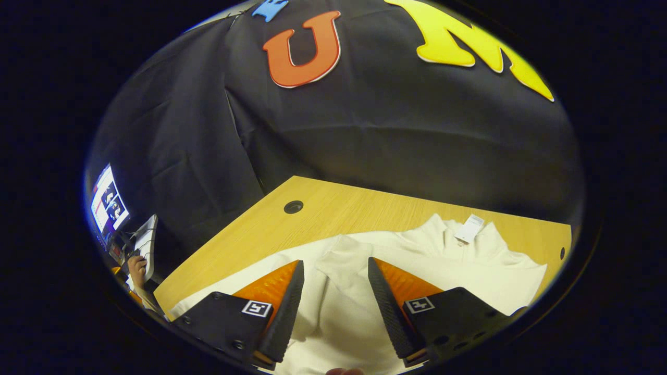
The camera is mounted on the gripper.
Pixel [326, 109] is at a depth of 0.37 m.
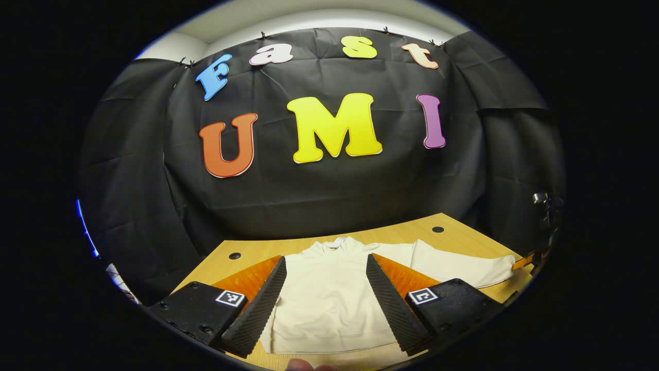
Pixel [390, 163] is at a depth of 0.60 m.
